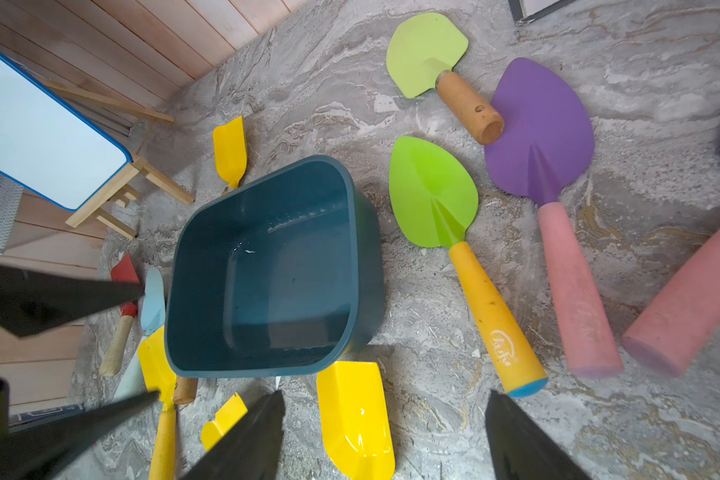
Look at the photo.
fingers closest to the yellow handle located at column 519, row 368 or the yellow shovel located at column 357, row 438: the yellow handle
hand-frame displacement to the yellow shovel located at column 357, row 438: left by 0.03 meters, down by 0.15 meters, forward by 0.08 meters
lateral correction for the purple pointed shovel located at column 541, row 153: right
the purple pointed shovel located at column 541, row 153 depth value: 0.21 meters
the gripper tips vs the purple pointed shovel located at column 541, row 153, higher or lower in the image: lower
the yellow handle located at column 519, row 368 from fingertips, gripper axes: right by 0.08 meters, down by 0.05 meters, forward by 0.06 meters
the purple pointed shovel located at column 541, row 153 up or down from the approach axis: up
